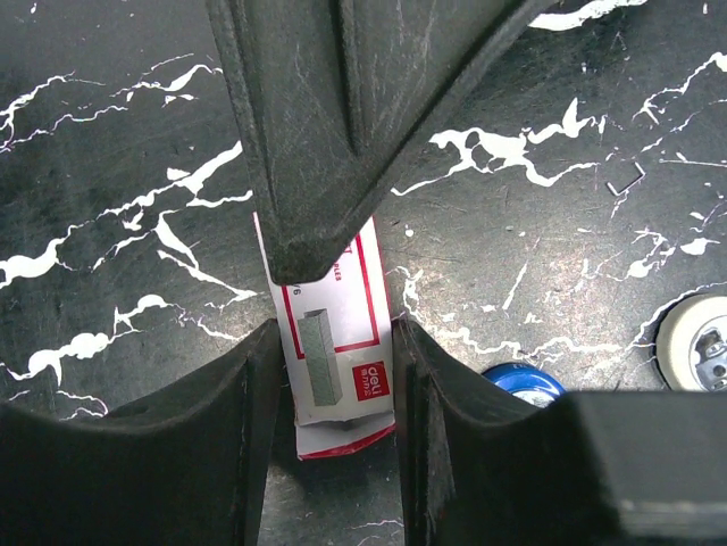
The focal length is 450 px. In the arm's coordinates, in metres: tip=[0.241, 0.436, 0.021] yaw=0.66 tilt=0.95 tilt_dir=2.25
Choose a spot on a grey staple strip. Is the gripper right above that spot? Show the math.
Grey staple strip: at (314, 327)
Spot straight below the gripper: (340, 327)
Gap right in the image ≈ -0.007 m
Gap up in the image ≈ 0.001 m
Image right, in the arm's axes = (cos(yaw), sin(yaw)) = (cos(0.66), sin(0.66)) = (0.790, 0.613)
Image up, in the arm's axes = (-sin(yaw), cos(yaw)) = (-0.613, 0.790)
Move = gap right * image right + gap up * image up = -0.007 * (0.790, 0.613) + 0.001 * (-0.613, 0.790) = (-0.006, -0.004) m
New position = tip + move = (0.241, 0.436) + (-0.006, -0.004) = (0.235, 0.432) m
Length of the move = sqrt((-0.006)^2 + (-0.004)^2) = 0.007 m
Lined up (within 0.02 m)? 0.007 < 0.02, so yes
